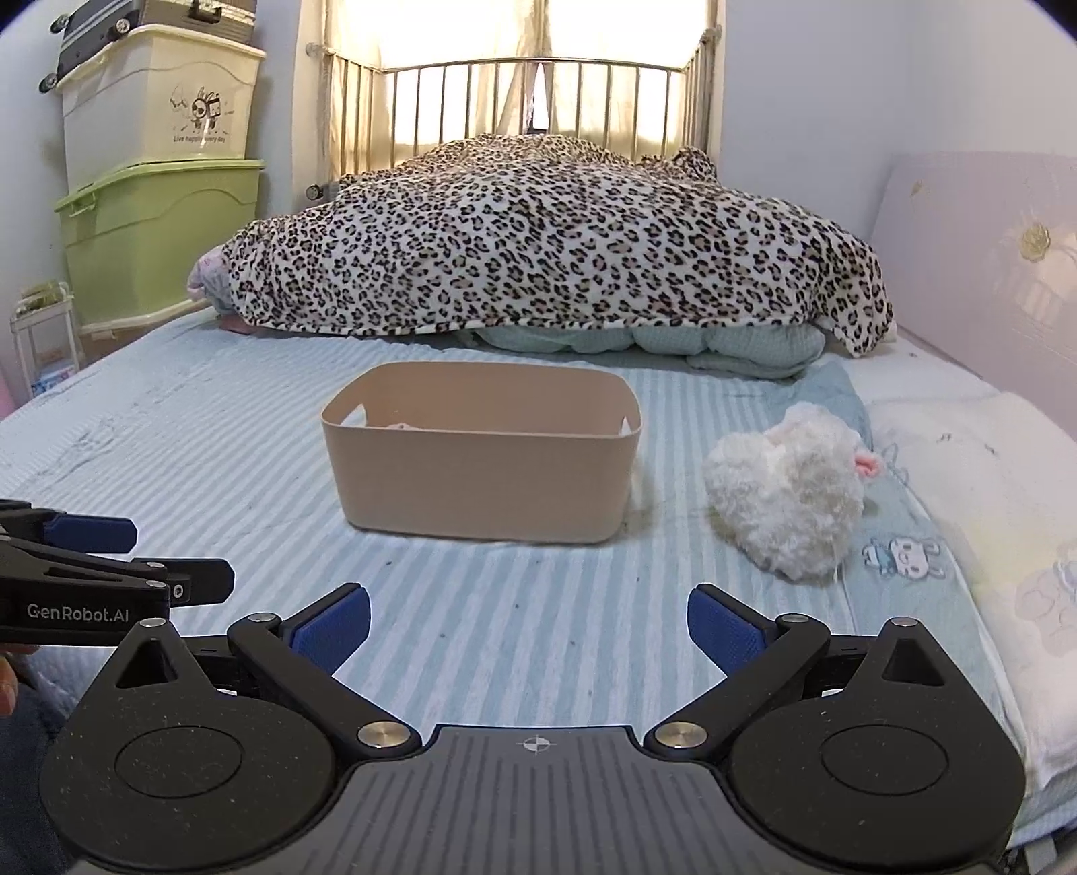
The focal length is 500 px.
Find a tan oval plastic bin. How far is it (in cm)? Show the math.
Location: (503, 451)
Opposite edges: (327, 445), (634, 457)
Size in pixels = sqrt((634 - 327)^2 + (457 - 445)^2) = 307 px
Actual size: about 27.5 cm
Distance from the camera = focal length * actual size / size in pixels = 500 * 27.5 / 307 = 44.8 cm
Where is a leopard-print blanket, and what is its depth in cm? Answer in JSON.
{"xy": [484, 232], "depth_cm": 85.8}
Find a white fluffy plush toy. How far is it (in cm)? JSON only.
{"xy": [787, 487], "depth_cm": 42.5}
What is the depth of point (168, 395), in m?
0.740
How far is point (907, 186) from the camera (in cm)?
101.0
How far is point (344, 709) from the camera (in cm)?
6.3
